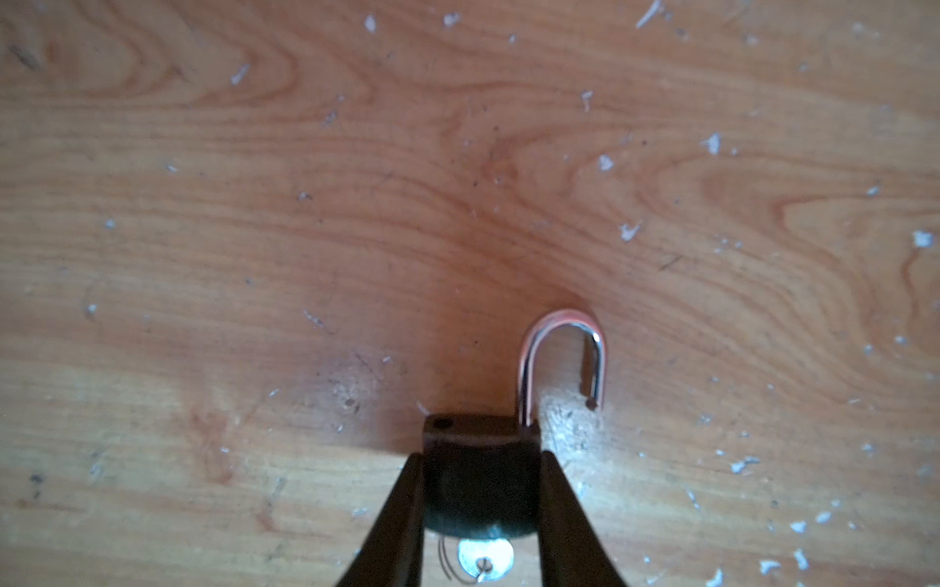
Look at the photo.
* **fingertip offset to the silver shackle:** 0.026 m right, then 0.038 m up, then 0.017 m forward
